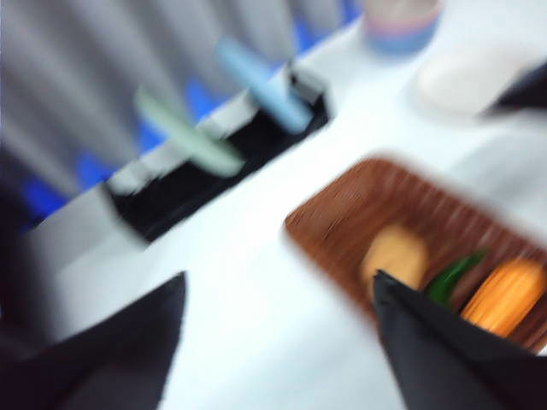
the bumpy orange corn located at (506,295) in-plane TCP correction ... right: 0.223 metres and down: 0.146 metres
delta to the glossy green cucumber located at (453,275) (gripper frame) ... right: 0.194 metres, down: 0.155 metres and forward: 0.267 metres
